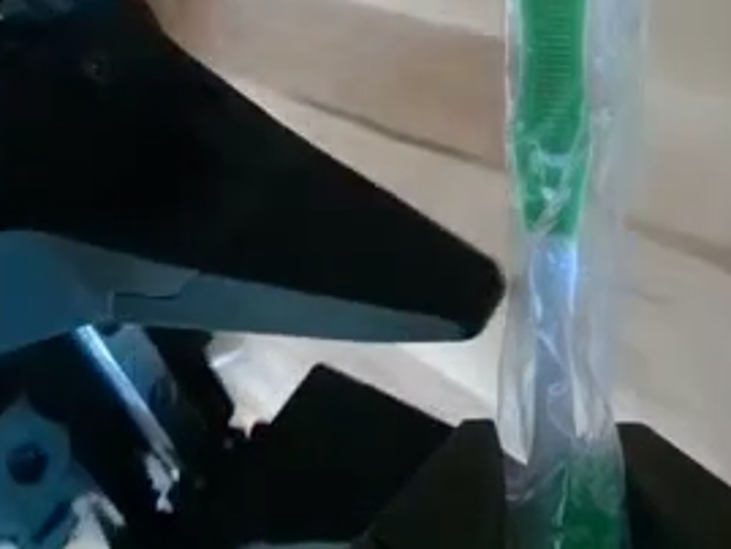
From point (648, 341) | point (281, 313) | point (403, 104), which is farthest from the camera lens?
point (403, 104)

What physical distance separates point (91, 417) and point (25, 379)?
0.014 meters

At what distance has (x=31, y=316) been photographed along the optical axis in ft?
0.453

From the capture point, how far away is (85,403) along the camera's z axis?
17.7 centimetres

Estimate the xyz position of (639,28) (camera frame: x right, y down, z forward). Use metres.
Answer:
(0.067, -0.060, 0.209)

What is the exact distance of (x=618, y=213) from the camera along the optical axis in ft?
0.775

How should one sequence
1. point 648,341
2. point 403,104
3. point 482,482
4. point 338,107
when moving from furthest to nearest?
point 338,107 > point 403,104 > point 648,341 > point 482,482

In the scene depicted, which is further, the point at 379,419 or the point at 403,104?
the point at 403,104

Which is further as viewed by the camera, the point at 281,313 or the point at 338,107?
the point at 338,107

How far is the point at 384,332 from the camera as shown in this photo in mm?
119

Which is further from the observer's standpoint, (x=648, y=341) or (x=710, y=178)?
(x=648, y=341)

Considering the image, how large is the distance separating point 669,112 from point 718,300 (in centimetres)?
5.0

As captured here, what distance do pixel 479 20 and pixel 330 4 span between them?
0.076 m

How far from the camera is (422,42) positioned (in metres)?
0.279

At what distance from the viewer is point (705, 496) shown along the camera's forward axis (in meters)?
0.077

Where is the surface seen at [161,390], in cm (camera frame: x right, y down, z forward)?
(-3.9, 2.3, 18.0)

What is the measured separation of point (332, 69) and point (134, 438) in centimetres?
18.3

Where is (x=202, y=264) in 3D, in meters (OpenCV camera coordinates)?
(-0.022, -0.001, 0.126)

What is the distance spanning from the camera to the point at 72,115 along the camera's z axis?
14.4 cm

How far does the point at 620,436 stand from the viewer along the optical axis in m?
0.094

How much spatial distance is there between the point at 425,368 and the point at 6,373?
203 mm

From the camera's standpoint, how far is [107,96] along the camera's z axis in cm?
14.7

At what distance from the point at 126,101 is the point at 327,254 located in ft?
0.158
